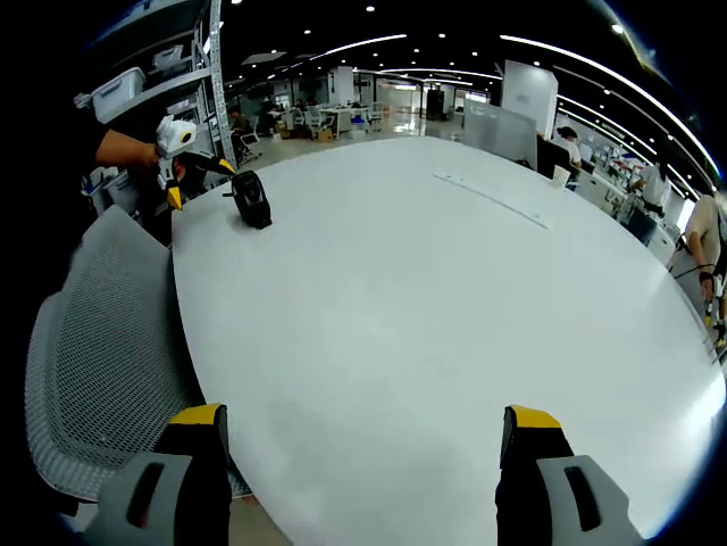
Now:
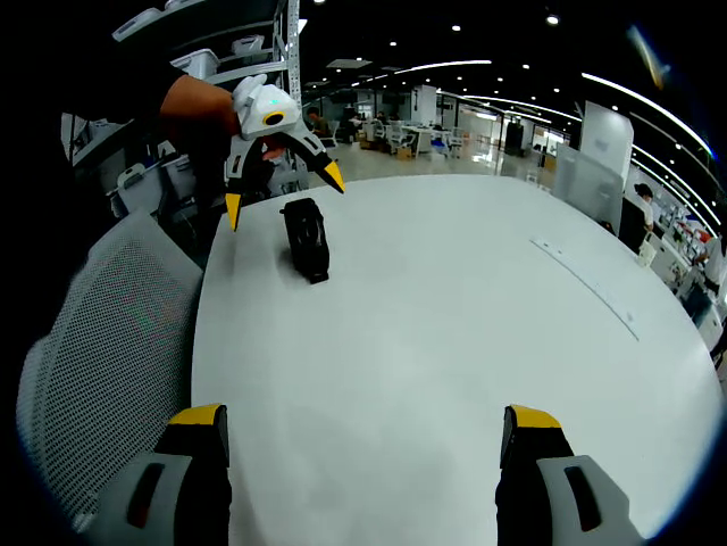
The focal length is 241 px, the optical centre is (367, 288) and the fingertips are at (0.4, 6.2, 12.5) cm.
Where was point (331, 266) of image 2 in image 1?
[273, 216]
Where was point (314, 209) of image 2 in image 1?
[254, 177]
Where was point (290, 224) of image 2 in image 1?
[237, 188]
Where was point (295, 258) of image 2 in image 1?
[244, 215]
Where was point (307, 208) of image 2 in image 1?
[249, 176]
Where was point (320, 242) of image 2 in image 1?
[262, 199]
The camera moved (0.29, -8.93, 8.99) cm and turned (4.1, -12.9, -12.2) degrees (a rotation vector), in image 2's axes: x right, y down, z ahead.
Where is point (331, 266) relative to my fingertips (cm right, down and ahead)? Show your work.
Same point in image 1: (273, 216)
Lens distortion: too large to triangulate
Depth by eye ~ 30.7 cm
Right of the camera = (x - centre x) * depth / focal length = (331 - 367) * 30.7 / 241 = -4.6 cm
Down from the camera = (y - centre y) * depth / focal length = (266 - 288) * 30.7 / 241 = -2.8 cm
From the fingertips = (right, down, depth) - fingertips = (-4.6, -2.8, 30.7) - (0.4, 6.2, 12.5) = (-5.0, -9.0, 18.2) cm
Between the fingers? no
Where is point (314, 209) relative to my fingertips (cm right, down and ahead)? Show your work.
Same point in image 1: (254, 177)
Lens distortion: too large to triangulate
Depth by eye ~ 30.1 cm
Right of the camera ~ -7.1 cm
Down from the camera ~ -10.4 cm
From the fingertips = (right, down, depth) - fingertips = (-7.1, -10.4, 30.1) - (0.4, 6.2, 12.5) = (-7.5, -16.6, 17.6) cm
Between the fingers? no
